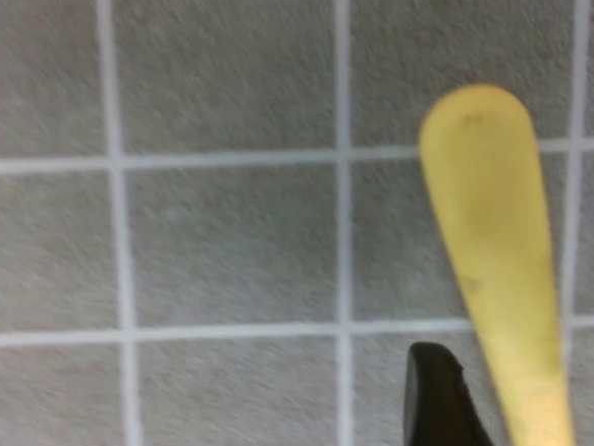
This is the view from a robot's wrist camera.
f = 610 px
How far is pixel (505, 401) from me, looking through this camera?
0.142 meters
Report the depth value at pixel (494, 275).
0.134 meters
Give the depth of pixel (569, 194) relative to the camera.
0.145 meters
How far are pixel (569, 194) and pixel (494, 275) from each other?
0.029 meters
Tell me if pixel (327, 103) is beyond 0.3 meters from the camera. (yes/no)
No
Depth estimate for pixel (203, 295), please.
0.150 meters
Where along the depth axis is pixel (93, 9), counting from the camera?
0.142 meters
